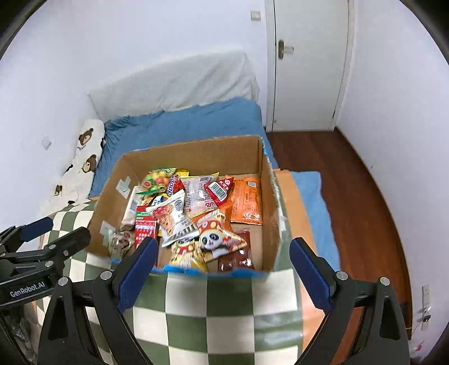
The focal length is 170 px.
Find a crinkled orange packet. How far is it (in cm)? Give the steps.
Location: (245, 195)
Endpoints: (243, 178), (246, 223)
Span in pixels = sqrt((246 - 243)**2 + (223 - 178)**2) = 45 px
True span ~ 9.4 cm
Depth = focal length * true span / span in pixels = 170 * 9.4 / 45 = 35.5 cm
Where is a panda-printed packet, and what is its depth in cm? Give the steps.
Location: (219, 240)
Endpoints: (210, 211), (226, 254)
Span in pixels = sqrt((226 - 210)**2 + (254 - 211)**2) = 46 px
True span ~ 7.6 cm
Depth = focal length * true span / span in pixels = 170 * 7.6 / 46 = 28.1 cm
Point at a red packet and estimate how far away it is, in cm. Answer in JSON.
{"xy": [219, 189], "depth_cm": 32.9}
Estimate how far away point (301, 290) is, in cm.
23.6
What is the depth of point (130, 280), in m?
0.07
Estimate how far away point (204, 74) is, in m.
1.21
